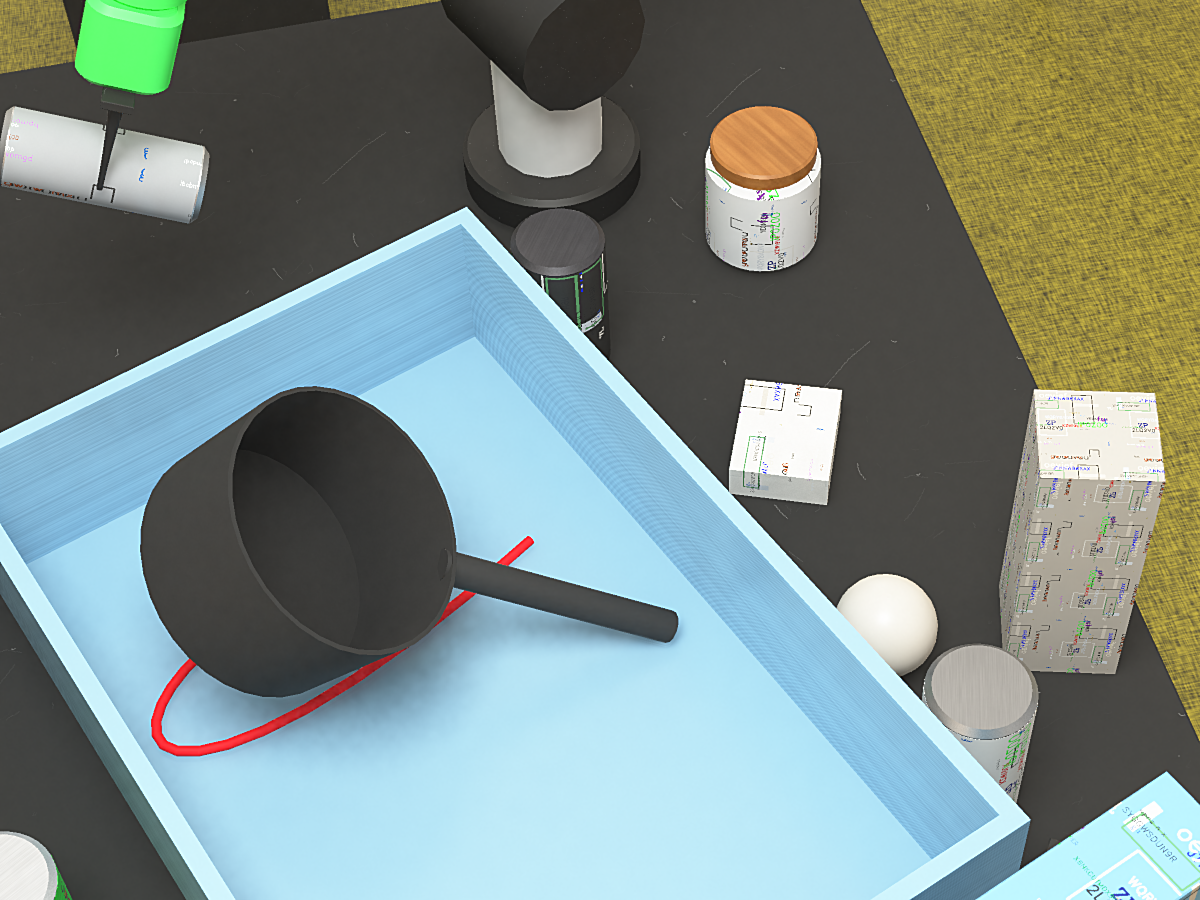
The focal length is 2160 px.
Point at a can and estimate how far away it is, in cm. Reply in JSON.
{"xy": [76, 164], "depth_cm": 141.6}
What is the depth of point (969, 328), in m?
1.597
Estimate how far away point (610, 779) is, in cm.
136.2
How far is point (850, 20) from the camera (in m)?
1.825
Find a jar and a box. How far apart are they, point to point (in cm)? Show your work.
Jar: at (762, 188), depth ≈ 157.3 cm
Box: at (785, 442), depth ≈ 149.8 cm
Offset across the image ≈ 18.5 cm
Depth offset = 157.3 - 149.8 = 7.5 cm
Total distance = sqrt(offset across the image^2 + depth offset^2) = sqrt(18.5^2 + 7.5^2) = 20.0 cm
